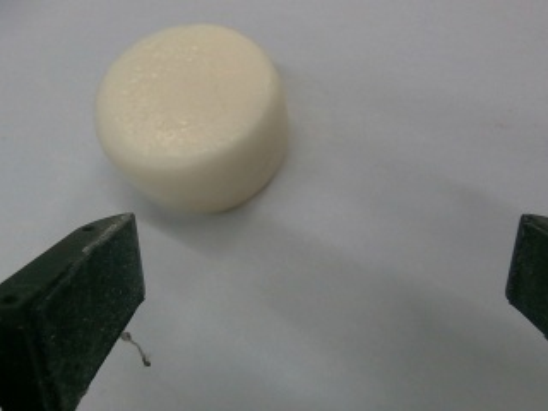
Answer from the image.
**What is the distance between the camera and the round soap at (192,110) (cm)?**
11.7 cm

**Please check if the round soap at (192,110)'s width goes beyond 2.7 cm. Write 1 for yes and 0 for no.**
1

